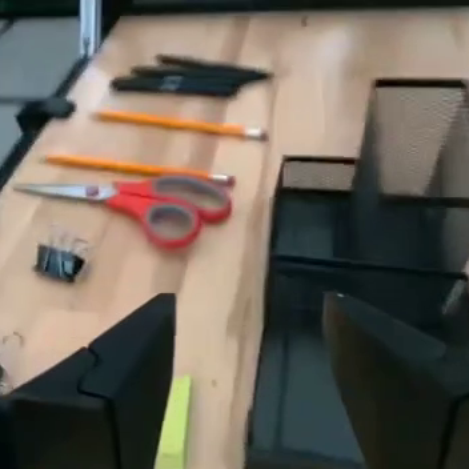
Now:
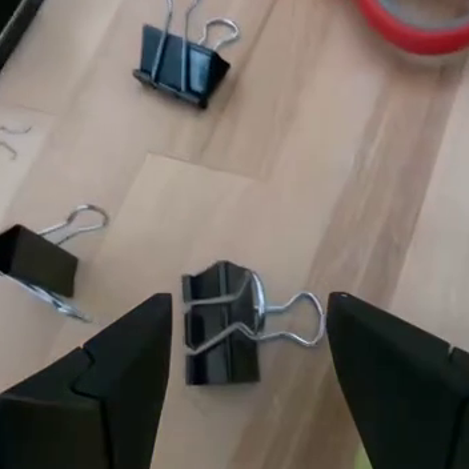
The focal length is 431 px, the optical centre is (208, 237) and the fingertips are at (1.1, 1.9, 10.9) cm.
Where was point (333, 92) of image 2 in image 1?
[135, 269]
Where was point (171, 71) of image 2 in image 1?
[54, 265]
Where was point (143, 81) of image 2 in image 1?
[38, 272]
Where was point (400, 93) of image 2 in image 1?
[164, 266]
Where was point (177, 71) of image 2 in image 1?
[57, 265]
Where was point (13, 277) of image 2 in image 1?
out of view
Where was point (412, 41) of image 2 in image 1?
[164, 244]
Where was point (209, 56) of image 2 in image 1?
[73, 257]
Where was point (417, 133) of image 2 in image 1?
[172, 283]
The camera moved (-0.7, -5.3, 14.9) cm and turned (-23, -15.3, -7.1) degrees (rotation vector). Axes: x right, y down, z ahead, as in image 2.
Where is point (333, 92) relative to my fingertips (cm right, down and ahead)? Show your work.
Same point in image 1: (135, 269)
Lens distortion: small
Corrected for the turn = (135, 269) rotated by (23, 15.3, 7.1) degrees = (259, 88)
Disparity in x = 259 - 333 = -74 px
Pixels from centre = 259 - 208 = 51 px
Depth = (focal length * move right - pixels from centre * move ahead) / disparity = (431 * (-0.7) - 51 * 14.9) / (-74) = (-301.7 - 759.9) / (-74) = -1061.6 / (-74) = 14.3 cm
Right of the camera = (x - centre x) * depth / focal length = (333 - 208) * 14.3 / 431 = 4.1 cm
Down from the camera = (y - centre y) * depth / focal length = (92 - 237) * 14.3 / 431 = -4.8 cm
Offset = (right, down, depth) - fingertips = (4.1, -4.8, 14.3) - (1.1, 1.9, 10.9) = (3.0, -6.7, 3.4) cm
Between the fingers? no
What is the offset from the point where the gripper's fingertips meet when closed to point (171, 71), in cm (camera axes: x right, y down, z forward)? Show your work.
Same point in image 1: (54, 265)
Lens distortion: small
Corrected for the turn = (54, 265) rotated by (23, 15.3, 7.1) degrees = (179, 76)
Disparity in x = 179 - 171 = 8 px, too small to triangulate
Depth by eye ≈ 15.6 cm
Right of the camera = (x - centre x) * depth / focal length = (171 - 208) * 15.6 / 431 = -1.3 cm
Down from the camera = (y - centre y) * depth / focal length = (71 - 237) * 15.6 / 431 = -6.0 cm
Offset = (right, down, depth) - fingertips = (-1.3, -6.0, 15.6) - (1.1, 1.9, 10.9) = (-2.4, -7.9, 4.7) cm
Between the fingers? no
